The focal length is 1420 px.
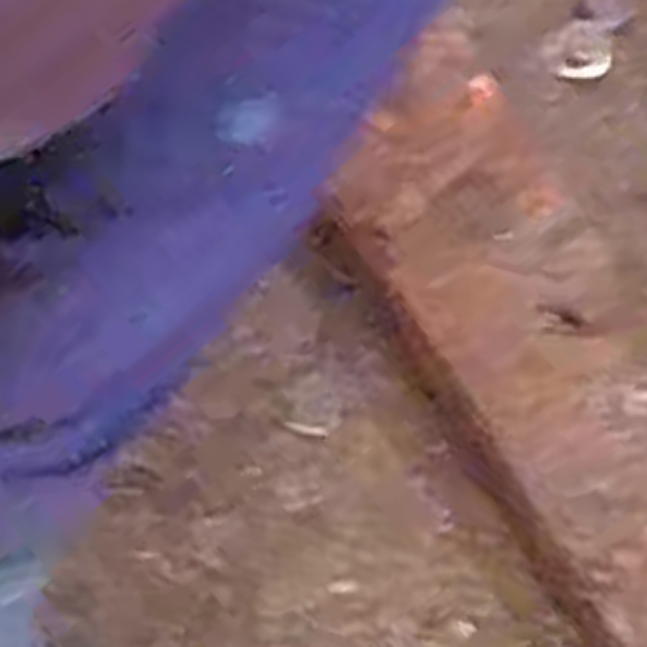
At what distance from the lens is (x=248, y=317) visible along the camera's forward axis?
1.769ft

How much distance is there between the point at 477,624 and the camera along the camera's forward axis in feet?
1.71

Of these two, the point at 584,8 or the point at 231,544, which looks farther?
the point at 584,8

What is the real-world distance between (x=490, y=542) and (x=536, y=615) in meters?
0.03

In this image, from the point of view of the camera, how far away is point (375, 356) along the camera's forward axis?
0.54 meters

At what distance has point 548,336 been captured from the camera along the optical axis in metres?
0.50

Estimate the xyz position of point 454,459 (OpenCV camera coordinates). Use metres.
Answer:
(0.049, 0.051, 0.534)

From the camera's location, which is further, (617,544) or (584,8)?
(584,8)

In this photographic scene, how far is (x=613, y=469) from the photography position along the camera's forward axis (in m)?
0.49

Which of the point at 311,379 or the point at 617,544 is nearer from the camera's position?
the point at 617,544

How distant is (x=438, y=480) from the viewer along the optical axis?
0.53 meters

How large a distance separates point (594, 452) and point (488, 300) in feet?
0.21

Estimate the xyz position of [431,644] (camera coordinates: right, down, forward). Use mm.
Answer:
(39, 118, 519)

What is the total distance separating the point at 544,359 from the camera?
503 millimetres

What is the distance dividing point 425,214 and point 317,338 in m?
0.07

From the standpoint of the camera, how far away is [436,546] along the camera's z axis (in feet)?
1.73

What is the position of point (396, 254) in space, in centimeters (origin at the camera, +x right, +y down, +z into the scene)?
(2.6, -2.4, 50.7)

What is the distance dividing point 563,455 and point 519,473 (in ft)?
0.05

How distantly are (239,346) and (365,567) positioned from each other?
0.313 feet

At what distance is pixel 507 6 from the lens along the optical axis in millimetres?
590

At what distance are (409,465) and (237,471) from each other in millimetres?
65
